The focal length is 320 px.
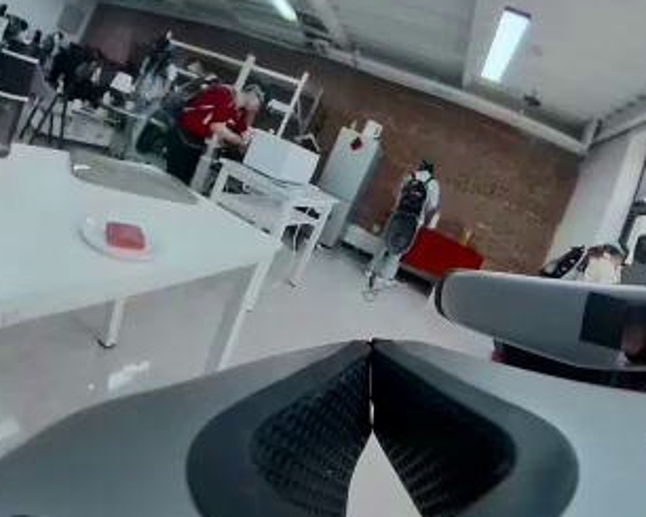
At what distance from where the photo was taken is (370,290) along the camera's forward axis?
128.41 inches

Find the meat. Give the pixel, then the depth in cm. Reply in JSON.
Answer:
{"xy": [127, 237], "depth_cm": 51.8}

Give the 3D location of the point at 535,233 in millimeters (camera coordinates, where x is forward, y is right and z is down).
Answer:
(3635, 2745, -225)

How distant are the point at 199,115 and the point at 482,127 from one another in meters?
3.498

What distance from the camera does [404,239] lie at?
3636 mm

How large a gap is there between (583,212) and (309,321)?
10.775 ft

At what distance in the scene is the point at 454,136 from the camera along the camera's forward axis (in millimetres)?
3789

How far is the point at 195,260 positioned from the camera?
2.057 feet

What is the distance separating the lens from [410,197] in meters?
3.677

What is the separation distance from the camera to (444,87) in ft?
11.268

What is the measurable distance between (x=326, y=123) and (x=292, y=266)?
2370 millimetres

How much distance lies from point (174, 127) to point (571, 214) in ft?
14.296

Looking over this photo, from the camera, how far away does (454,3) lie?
2146 millimetres

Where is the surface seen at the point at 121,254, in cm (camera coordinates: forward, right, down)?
(49.1, -32.4, 0.5)

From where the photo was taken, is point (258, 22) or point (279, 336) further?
point (258, 22)

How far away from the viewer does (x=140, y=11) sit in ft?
15.496

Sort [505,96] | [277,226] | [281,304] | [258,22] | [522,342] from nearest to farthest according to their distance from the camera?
[522,342] → [277,226] → [281,304] → [505,96] → [258,22]

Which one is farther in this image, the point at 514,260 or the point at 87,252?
the point at 514,260
